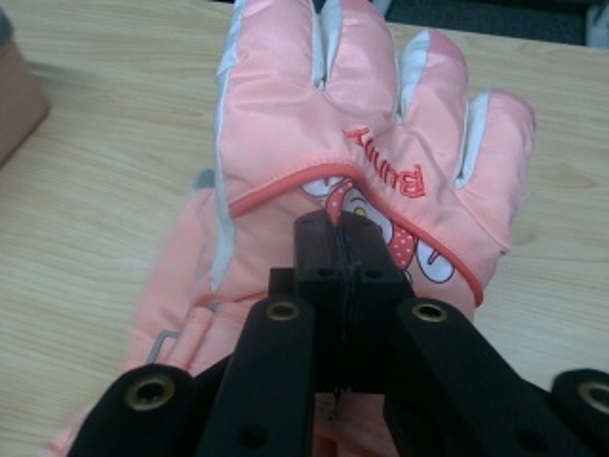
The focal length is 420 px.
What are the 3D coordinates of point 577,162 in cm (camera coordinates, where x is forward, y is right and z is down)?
(33.5, 21.7, -5.2)

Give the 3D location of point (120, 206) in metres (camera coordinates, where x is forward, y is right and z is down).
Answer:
(0.315, -0.142, -0.017)

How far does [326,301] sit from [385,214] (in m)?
0.06

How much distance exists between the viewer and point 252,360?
0.06 meters

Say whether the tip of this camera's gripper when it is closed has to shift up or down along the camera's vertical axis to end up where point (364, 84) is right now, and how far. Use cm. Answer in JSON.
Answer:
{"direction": "up", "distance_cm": 5.7}

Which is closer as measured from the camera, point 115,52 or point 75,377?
point 75,377

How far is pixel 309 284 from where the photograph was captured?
0.08 m

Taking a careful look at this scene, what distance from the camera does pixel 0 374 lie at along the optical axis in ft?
0.80

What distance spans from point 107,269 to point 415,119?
0.23 m

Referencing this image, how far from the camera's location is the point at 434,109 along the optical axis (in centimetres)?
15.9

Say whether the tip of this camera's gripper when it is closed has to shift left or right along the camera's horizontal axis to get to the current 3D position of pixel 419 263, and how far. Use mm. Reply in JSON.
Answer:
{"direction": "right", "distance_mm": 31}

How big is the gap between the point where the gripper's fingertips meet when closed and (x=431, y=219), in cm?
4.2

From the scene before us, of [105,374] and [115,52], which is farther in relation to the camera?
[115,52]

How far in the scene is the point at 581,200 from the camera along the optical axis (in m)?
0.31

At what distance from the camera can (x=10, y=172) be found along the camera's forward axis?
336mm

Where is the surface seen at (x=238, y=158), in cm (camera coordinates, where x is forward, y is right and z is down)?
(12.9, -2.1, -2.2)

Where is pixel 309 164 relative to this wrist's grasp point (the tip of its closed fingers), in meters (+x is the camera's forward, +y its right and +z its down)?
(0.012, -0.004, -0.026)

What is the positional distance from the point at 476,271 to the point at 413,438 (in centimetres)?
7.8

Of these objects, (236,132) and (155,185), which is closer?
(236,132)

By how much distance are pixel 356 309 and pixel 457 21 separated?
1736 mm

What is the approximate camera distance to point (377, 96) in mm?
145

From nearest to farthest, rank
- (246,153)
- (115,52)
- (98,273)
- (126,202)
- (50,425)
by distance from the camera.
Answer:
(246,153)
(50,425)
(98,273)
(126,202)
(115,52)

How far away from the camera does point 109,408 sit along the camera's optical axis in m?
0.05

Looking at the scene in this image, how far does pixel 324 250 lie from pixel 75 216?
0.28m

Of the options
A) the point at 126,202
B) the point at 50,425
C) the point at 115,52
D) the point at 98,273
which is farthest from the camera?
the point at 115,52

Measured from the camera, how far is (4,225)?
30.6 cm

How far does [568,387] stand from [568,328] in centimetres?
24.1
